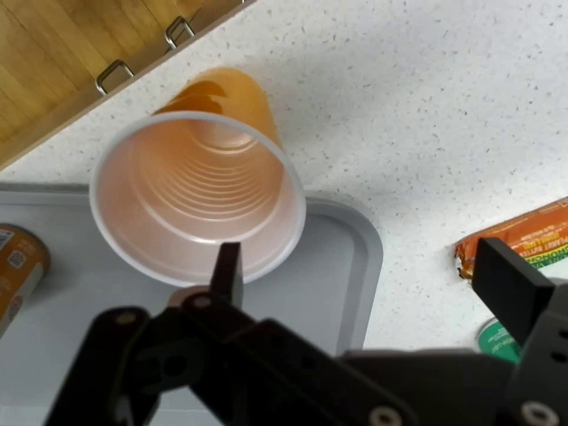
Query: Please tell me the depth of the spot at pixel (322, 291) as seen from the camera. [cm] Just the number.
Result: 37.7
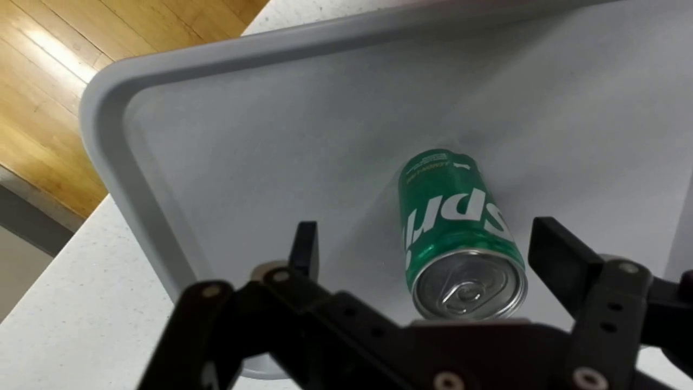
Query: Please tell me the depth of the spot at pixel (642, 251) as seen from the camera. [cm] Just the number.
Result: 29.9
